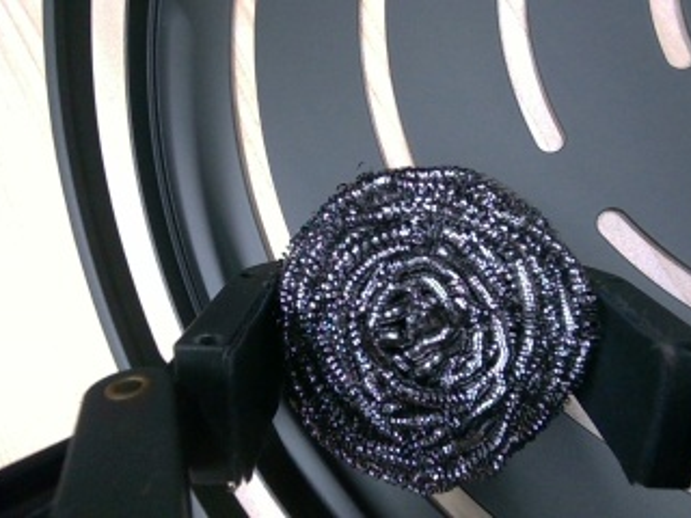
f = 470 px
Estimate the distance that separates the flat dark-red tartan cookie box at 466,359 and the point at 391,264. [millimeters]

Not in frame.

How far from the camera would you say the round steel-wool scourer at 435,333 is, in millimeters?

64mm.

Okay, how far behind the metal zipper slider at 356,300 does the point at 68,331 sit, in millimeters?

Not in frame.

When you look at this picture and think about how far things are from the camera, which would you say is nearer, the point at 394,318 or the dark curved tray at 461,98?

The point at 394,318.

